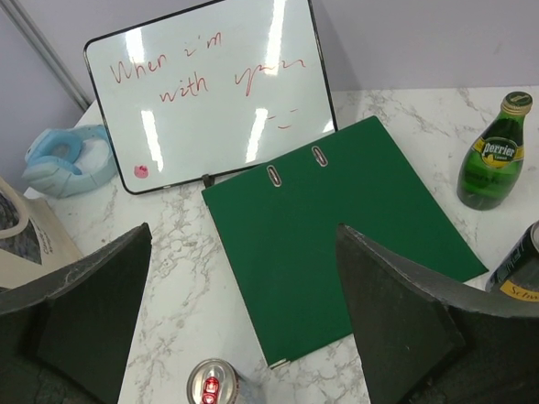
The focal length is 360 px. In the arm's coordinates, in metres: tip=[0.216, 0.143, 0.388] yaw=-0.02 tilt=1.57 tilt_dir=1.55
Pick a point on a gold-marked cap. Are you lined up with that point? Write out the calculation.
Gold-marked cap: pixel (517, 103)
Spot straight below the gripper: (327, 397)
Error right in the image ≈ 0.264 m
Error up in the image ≈ 0.242 m
Image right, in the arm's axes = (cos(yaw), sin(yaw)) = (cos(-0.02), sin(-0.02)) = (1.000, -0.020)
Image up, in the arm's axes = (-sin(yaw), cos(yaw)) = (0.020, 1.000)
Move = error right * image right + error up * image up = 0.264 * (1.000, -0.020) + 0.242 * (0.020, 1.000) = (0.269, 0.237) m
Target = tip + move = (0.216, 0.143) + (0.269, 0.237) = (0.485, 0.380) m
Distance to move = sqrt(0.269^2 + 0.237^2) = 0.359 m
Lined up (within 0.02 m)? 0.359 >= 0.02, so no
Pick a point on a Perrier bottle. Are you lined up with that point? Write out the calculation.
Perrier bottle: pixel (492, 161)
Spot straight below the gripper: (327, 397)
Error right in the image ≈ 0.251 m
Error up in the image ≈ 0.230 m
Image right, in the arm's axes = (cos(yaw), sin(yaw)) = (cos(-0.02), sin(-0.02)) = (1.000, -0.020)
Image up, in the arm's axes = (-sin(yaw), cos(yaw)) = (0.020, 1.000)
Move = error right * image right + error up * image up = 0.251 * (1.000, -0.020) + 0.230 * (0.020, 1.000) = (0.256, 0.225) m
Target = tip + move = (0.216, 0.143) + (0.256, 0.225) = (0.472, 0.368) m
Distance to move = sqrt(0.256^2 + 0.225^2) = 0.341 m
Lined up (within 0.02 m)? 0.341 >= 0.02, so no
